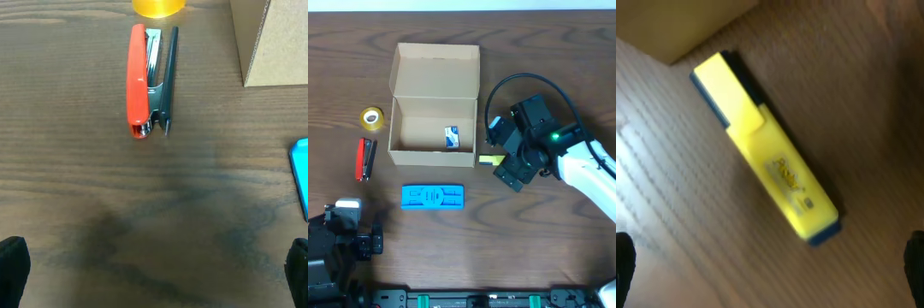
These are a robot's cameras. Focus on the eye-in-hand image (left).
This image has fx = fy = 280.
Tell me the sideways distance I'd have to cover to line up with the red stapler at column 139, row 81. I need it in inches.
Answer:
0.4 inches to the left
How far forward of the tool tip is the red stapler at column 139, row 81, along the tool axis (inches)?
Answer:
5.1 inches
